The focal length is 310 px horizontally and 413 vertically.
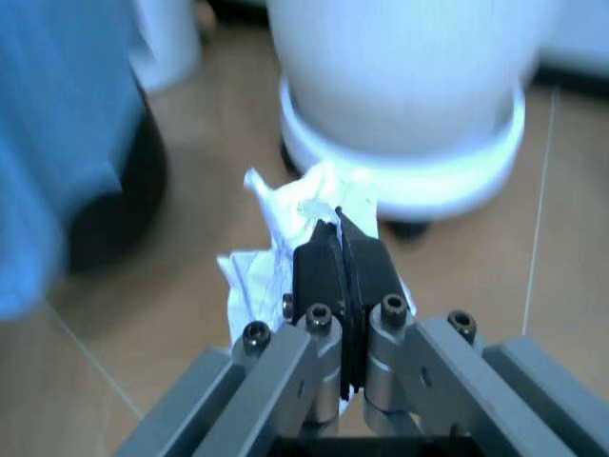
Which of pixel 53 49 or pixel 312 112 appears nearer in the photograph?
pixel 53 49

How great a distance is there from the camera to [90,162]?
0.297 meters

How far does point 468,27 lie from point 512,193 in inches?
10.51

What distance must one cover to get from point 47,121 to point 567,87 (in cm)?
89.0

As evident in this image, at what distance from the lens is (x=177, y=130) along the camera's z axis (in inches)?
25.36

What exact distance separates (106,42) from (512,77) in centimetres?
43.9

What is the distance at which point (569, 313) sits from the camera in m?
0.367

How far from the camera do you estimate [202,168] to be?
0.566 meters

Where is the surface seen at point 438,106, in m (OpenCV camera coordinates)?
(0.156, -0.109, 0.357)

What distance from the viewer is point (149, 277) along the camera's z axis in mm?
432

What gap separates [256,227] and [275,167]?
0.384 ft

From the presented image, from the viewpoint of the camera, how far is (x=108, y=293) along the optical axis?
1.375 feet

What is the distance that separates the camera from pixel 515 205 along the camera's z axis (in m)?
0.471

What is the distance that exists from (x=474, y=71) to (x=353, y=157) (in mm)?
159

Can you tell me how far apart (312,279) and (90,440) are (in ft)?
1.127

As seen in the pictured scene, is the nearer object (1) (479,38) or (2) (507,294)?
(1) (479,38)

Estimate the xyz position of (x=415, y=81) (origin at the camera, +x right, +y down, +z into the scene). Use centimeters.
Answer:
(12.3, -12.4, 33.9)

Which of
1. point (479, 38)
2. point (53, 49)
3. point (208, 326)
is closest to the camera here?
point (53, 49)

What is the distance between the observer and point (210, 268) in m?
0.436

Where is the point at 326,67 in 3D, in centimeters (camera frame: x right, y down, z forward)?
(2.7, -14.5, 36.3)

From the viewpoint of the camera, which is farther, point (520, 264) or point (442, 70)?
point (520, 264)

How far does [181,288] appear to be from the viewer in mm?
420

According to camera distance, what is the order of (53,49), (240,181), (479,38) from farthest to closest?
(240,181) → (479,38) → (53,49)
